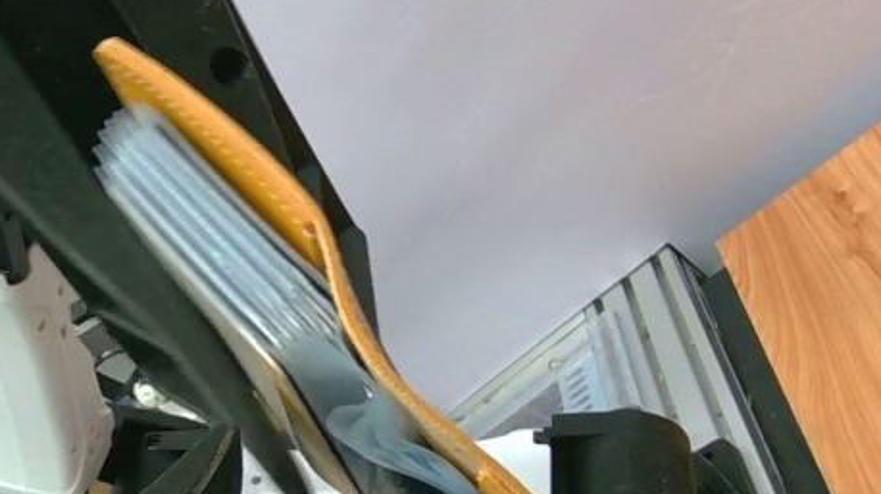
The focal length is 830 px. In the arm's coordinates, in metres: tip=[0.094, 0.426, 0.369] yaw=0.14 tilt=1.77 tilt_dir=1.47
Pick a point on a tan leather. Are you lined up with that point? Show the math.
Tan leather: at (141, 79)
Spot straight below the gripper: below the image
Offset right in the image ≈ 0.028 m
Offset up in the image ≈ 0.021 m
Image right, in the arm's axes = (cos(yaw), sin(yaw)) = (cos(0.14), sin(0.14)) = (0.990, 0.140)
Image up, in the arm's axes = (-sin(yaw), cos(yaw)) = (-0.140, 0.990)
Move = offset right × image right + offset up × image up = 0.028 × (0.990, 0.140) + 0.021 × (-0.140, 0.990) = (0.025, 0.025) m
Target = tip + move = (0.094, 0.426) + (0.025, 0.025) = (0.119, 0.451) m
Length of the move = √(0.025² + 0.025²) = 0.035 m
Lined up (within 0.02 m)? 0.035 ≥ 0.02, so no
